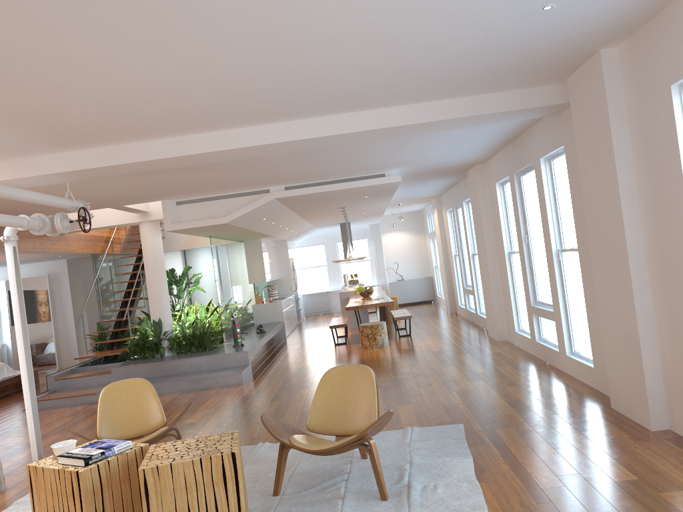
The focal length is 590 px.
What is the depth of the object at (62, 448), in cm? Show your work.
Endpoints: (52, 451), (76, 440)
Real size ≈ 16.5 cm
Apparent size = √((76 - 52)² + (451 - 440)²) = 26 px
Depth = focal length × real size / apparent size = 590 × 16.5 / 26 = 374.4 cm
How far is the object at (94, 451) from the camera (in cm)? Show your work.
Endpoints: (62, 464), (124, 440)
Real size ≈ 40.6 cm
Apparent size = √((124 - 62)² + (464 - 440)²) = 66 px
Depth = focal length × real size / apparent size = 590 × 40.6 / 66 = 362.9 cm
